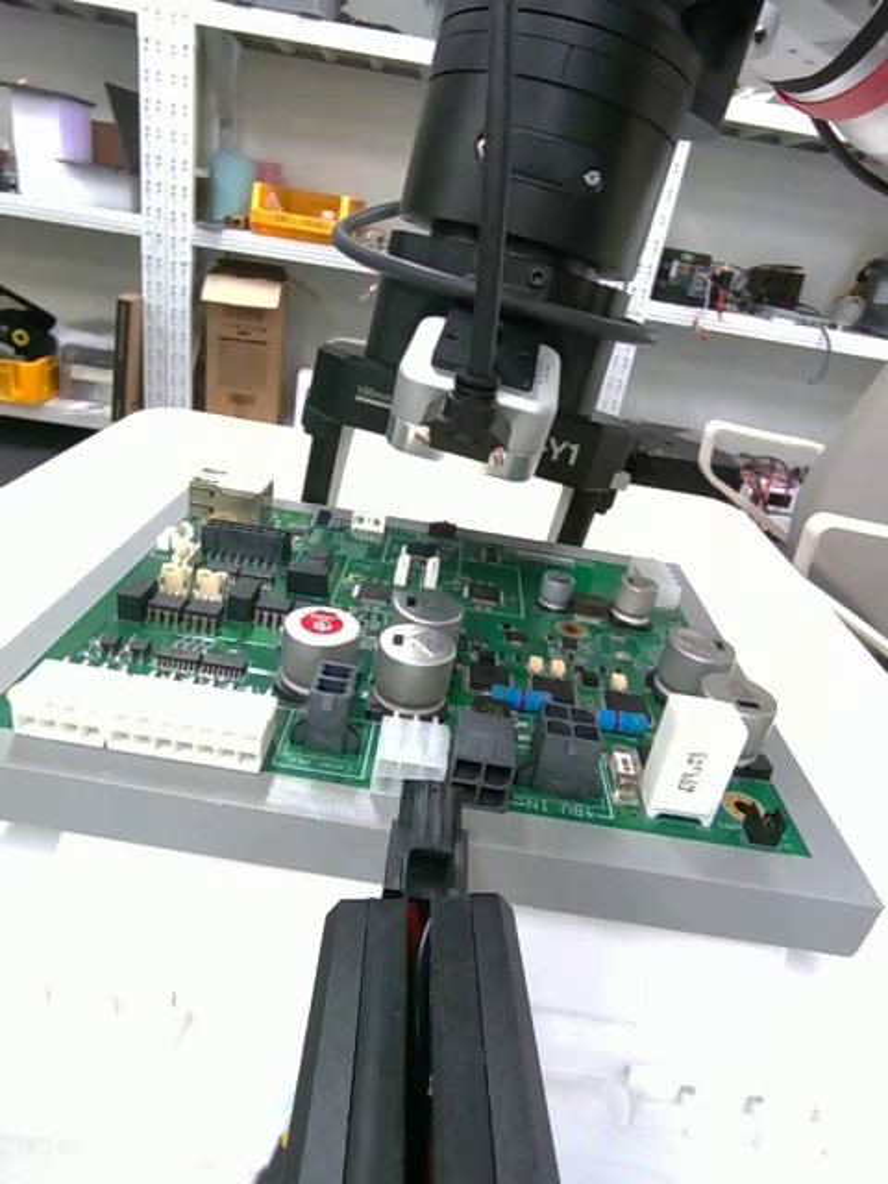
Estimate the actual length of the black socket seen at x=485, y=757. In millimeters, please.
19 millimeters
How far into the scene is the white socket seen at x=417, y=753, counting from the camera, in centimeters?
14.2 centimeters
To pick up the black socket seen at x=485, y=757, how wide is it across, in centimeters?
1.2 centimeters
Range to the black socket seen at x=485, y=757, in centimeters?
13.8 centimeters
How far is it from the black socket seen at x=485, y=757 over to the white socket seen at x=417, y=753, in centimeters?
1.4 centimeters
